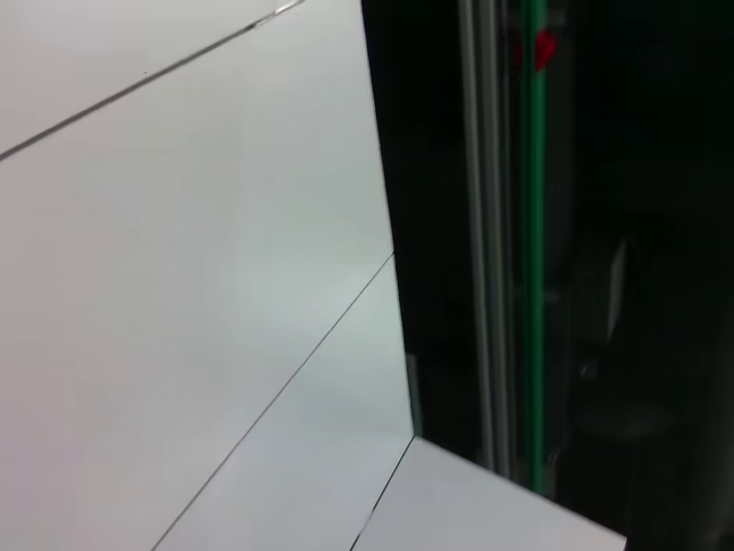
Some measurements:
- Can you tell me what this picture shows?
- It shows smooth pale panels with thin dark seams beside a dark area, where upright grey strips and a green strip can be seen along with a small red spot.
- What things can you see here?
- I can see pale panels, grey strips, a green strip, a small red patch and a dark background.
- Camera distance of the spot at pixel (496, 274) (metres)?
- 2.41 m or so.
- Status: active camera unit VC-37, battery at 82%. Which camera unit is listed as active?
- The active camera unit is VC-37.
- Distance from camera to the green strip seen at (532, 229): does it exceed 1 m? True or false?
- true
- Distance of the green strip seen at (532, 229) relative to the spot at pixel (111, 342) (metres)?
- Estimated: 1.90 m.
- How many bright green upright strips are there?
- There is one bright green upright strip.
